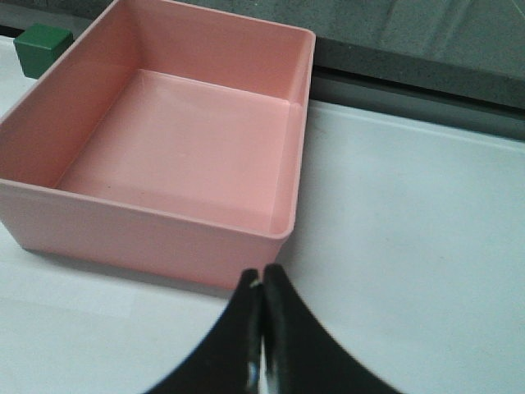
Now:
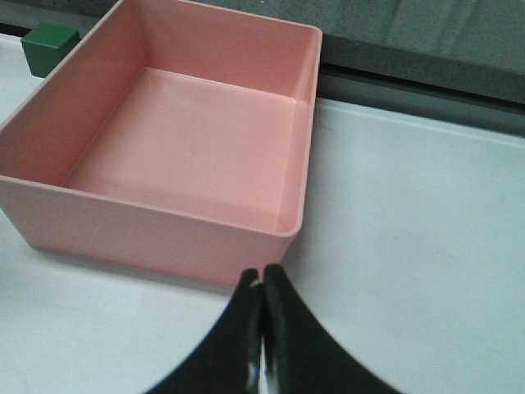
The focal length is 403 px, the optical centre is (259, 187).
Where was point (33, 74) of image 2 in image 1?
[25, 75]
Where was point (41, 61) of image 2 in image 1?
[34, 62]
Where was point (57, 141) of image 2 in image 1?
[50, 142]
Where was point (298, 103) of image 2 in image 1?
[291, 105]
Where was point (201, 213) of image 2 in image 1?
[194, 214]
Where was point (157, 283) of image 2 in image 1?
[150, 285]
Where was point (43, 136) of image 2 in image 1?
[36, 138]
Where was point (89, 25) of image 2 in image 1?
[83, 26]
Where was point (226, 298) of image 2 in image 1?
[221, 299]
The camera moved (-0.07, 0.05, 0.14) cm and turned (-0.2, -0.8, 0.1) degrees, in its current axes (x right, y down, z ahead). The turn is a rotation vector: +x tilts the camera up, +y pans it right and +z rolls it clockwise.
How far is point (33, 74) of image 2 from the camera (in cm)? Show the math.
Same point in image 1: (25, 75)
Lens distortion: small
Without the rotation = (25, 75) rotated by (0.2, 0.8, -0.1) degrees = (32, 75)
Disparity in x = 32 − 33 = -1 px, too small to triangulate
Depth by eye ≈ 51.9 cm
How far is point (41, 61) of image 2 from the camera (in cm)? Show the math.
Same point in image 1: (34, 62)
Lens distortion: small
Without the rotation = (34, 62) rotated by (0.2, 0.8, -0.1) degrees = (41, 62)
Disparity in y = 62 − 61 = 1 px, too small to triangulate
Depth by eye ≈ 50.3 cm
